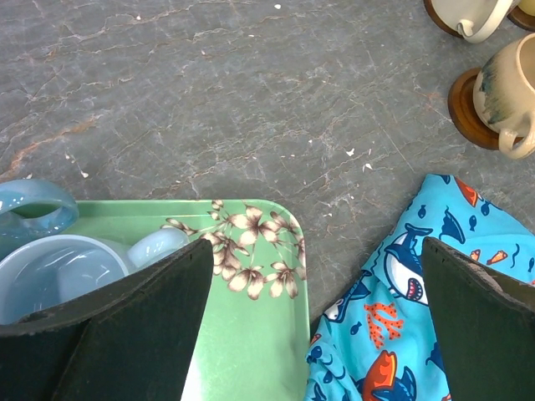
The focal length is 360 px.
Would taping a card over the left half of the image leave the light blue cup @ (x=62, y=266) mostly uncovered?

No

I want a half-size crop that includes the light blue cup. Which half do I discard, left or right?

Right

